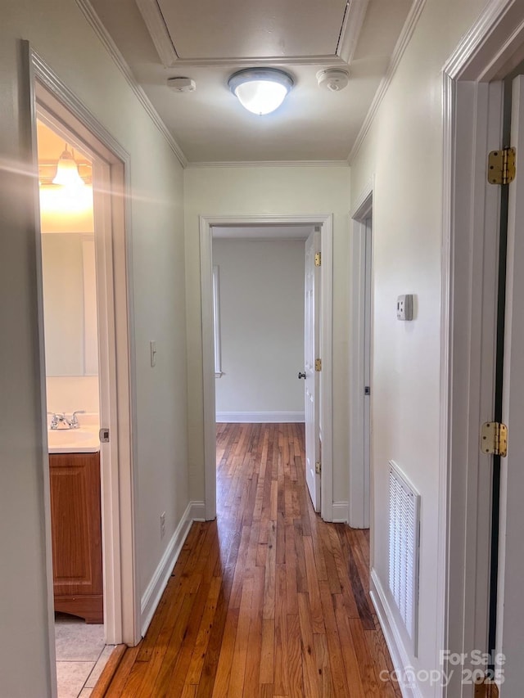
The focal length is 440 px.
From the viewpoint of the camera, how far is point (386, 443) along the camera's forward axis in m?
2.00

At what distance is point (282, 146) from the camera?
269cm

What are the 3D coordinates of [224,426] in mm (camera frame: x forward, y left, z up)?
(5746, 490, -1022)

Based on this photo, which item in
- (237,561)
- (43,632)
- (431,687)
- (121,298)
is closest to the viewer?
(43,632)

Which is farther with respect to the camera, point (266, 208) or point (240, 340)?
point (240, 340)

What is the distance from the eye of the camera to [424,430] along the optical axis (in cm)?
147

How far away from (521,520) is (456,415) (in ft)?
1.06

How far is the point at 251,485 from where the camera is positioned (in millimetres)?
3738

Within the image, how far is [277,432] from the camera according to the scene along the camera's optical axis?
5496mm

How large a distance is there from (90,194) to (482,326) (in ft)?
6.84

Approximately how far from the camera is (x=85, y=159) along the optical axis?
239 cm

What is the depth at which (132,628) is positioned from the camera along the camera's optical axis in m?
1.89

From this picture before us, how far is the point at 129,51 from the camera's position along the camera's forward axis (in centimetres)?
171

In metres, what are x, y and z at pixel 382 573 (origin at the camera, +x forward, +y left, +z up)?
(2.06, -0.57, -1.06)

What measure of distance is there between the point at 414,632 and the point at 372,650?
421 mm

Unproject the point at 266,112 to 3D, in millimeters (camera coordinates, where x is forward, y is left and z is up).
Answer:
(2068, -21, 1119)

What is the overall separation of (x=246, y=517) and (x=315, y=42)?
9.26 ft

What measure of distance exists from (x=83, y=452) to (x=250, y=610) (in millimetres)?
1129

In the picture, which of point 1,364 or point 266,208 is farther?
point 266,208

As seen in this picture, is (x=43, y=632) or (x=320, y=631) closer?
(x=43, y=632)

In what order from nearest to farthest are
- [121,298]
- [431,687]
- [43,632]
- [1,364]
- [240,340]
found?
[1,364]
[43,632]
[431,687]
[121,298]
[240,340]

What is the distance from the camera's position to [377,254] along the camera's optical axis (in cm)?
218

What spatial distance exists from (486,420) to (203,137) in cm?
217
